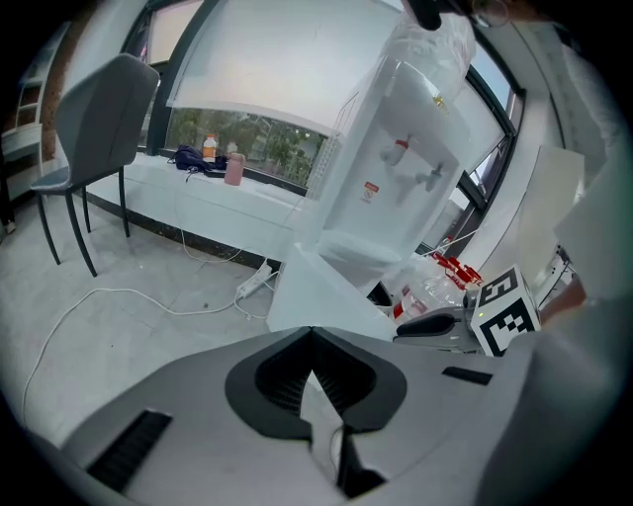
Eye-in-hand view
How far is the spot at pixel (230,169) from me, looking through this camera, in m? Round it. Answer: Approximately 0.56 meters.
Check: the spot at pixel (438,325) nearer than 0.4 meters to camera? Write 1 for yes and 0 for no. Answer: 1
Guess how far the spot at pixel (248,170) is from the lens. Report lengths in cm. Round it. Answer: Approximately 77 centimeters.
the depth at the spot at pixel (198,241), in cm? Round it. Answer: Approximately 67 centimeters.
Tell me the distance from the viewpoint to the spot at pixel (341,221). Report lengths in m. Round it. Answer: Approximately 0.34 meters.
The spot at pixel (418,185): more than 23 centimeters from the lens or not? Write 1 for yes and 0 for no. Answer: 1
